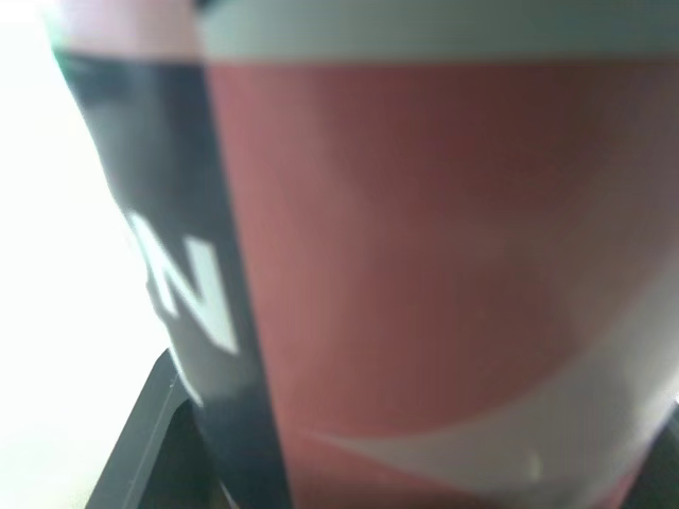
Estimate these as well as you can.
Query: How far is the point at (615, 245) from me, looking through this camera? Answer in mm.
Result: 52 millimetres
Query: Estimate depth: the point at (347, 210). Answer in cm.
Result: 4.9 centimetres
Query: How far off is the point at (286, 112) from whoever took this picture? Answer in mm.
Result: 48 millimetres
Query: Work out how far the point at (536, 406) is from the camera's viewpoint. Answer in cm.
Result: 5.9 centimetres
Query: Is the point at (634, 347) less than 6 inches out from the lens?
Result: yes
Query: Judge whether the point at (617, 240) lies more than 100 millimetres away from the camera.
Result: no
